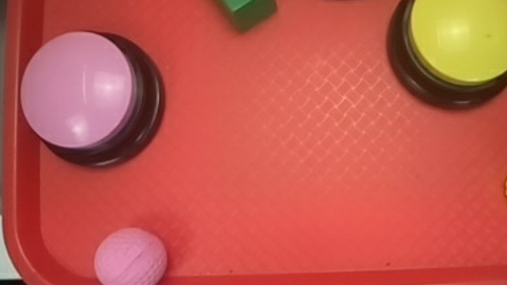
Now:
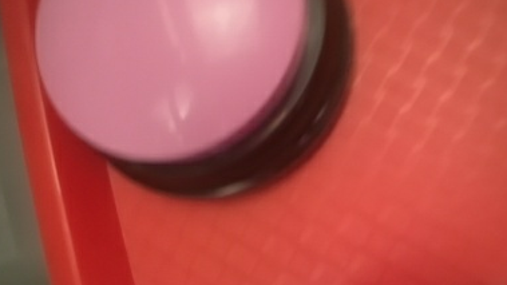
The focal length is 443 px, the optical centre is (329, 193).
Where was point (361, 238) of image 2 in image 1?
[153, 201]
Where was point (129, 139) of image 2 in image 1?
[52, 131]
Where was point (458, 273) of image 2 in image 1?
[193, 226]
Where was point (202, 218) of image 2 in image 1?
[79, 173]
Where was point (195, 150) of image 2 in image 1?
[80, 143]
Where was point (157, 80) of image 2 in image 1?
[70, 111]
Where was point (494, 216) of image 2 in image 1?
[216, 204]
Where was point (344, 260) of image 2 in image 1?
[142, 209]
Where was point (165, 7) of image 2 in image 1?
[81, 83]
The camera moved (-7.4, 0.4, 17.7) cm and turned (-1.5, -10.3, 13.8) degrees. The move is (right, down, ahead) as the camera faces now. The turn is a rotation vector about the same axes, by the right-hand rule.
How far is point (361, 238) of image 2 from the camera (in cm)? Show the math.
In image 1: (153, 201)
Lens distortion: small
Corrected for the turn = (153, 201) rotated by (1.5, 10.3, -13.8) degrees = (245, 220)
Parallax in x = 245 − 361 = -116 px
Pixels from centre = 245 − 329 = -84 px
Depth = (focal length × move right − pixels from centre × move ahead) ÷ parallax = (443 × (-7.4) − (-84) × 17.7) ÷ (-116) = (-3278.2 − (-1486.8)) ÷ (-116) = -1791.4 ÷ (-116) = 15.4 cm
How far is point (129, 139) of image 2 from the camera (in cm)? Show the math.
In image 1: (52, 131)
Lens distortion: too large to triangulate
Depth ≈ 11.4 cm
